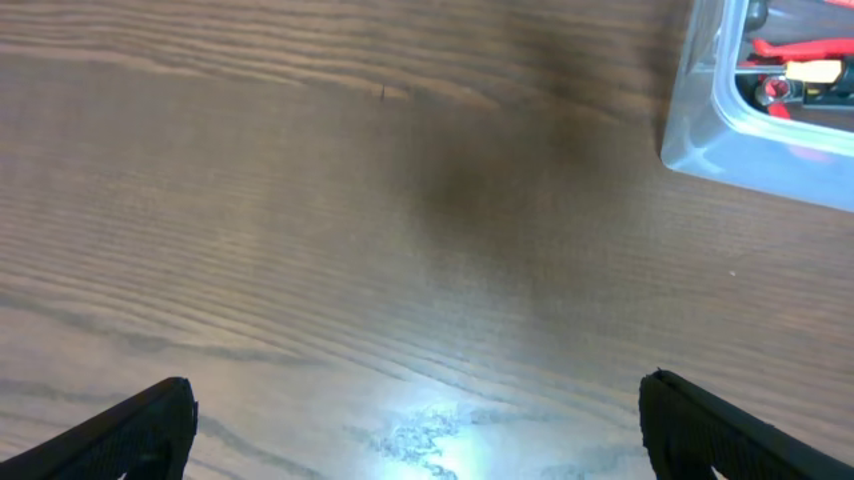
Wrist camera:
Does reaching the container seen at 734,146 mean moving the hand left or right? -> right
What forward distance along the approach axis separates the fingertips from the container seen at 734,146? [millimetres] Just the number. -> 111
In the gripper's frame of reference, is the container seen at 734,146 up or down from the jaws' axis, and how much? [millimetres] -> up by 28
